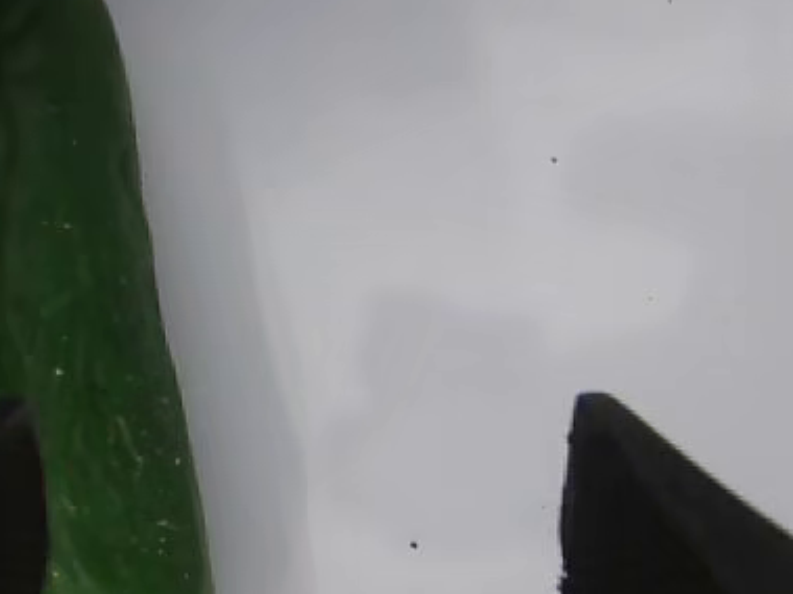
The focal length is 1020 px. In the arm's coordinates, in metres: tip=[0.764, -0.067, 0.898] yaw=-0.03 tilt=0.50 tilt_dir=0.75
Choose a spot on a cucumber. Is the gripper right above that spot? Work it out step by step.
Cucumber: at (68, 375)
Going straight down, the gripper lands at: (168, 370)
Gap right in the picture: about -0.017 m
Gap up in the picture: about 0.001 m
Picture right, in the arm's axes = (cos(yaw), sin(yaw)) = (cos(-0.03), sin(-0.03)) = (1.000, -0.030)
Picture up, in the arm's axes = (-sin(yaw), cos(yaw)) = (0.030, 1.000)
Move = gap right * picture right + gap up * picture up = -0.017 * (1.000, -0.030) + 0.001 * (0.030, 1.000) = (-0.017, 0.002) m
Goal = tip + move = (0.764, -0.067) + (-0.017, 0.002) = (0.747, -0.065) m
Length of the move = sqrt((-0.017)^2 + 0.002^2) = 0.017 m
Lined up (within 0.02 m)? 0.017 < 0.02, so yes
